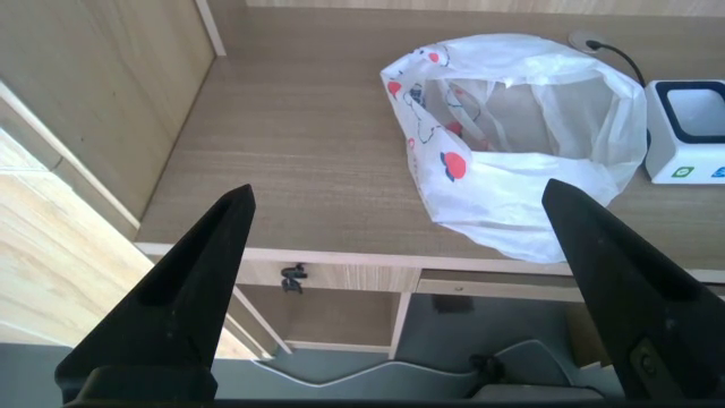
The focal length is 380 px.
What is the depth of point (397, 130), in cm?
49.1
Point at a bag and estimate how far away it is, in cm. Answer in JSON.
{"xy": [510, 136], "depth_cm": 48.2}
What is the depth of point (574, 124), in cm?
47.1
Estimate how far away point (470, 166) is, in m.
0.331
